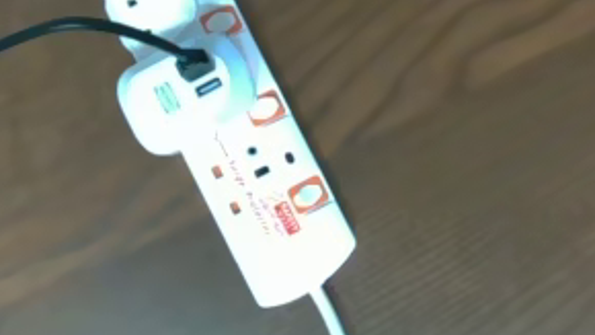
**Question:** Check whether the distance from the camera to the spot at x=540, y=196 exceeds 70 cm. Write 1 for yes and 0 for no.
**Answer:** 0

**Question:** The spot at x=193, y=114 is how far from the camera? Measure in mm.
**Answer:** Close to 336 mm.

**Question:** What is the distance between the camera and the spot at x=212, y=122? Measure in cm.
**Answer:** Approximately 34.0 cm.

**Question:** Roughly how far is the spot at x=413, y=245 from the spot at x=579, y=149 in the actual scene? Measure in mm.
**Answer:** Looks like 111 mm.

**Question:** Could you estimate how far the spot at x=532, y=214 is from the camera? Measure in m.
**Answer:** Looks like 0.405 m.

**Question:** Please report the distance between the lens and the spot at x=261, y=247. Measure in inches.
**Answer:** It's 14.5 in away.

